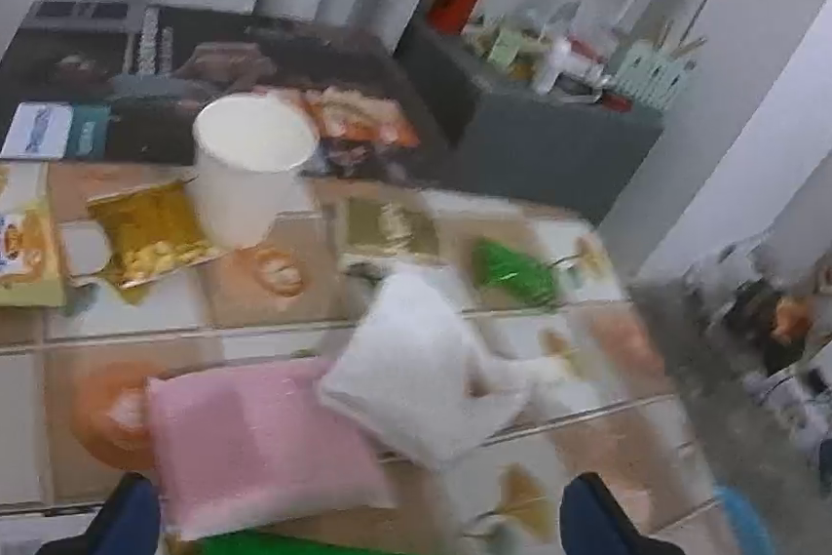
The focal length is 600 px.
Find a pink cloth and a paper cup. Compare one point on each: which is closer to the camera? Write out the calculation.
Pink cloth: pixel (246, 447), depth ≈ 27.7 cm
Paper cup: pixel (252, 138), depth ≈ 35.1 cm
Comparison: 27.7 < 35.1
Answer: pink cloth
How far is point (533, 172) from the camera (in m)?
1.12
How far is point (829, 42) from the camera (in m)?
0.93
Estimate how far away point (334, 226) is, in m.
0.44
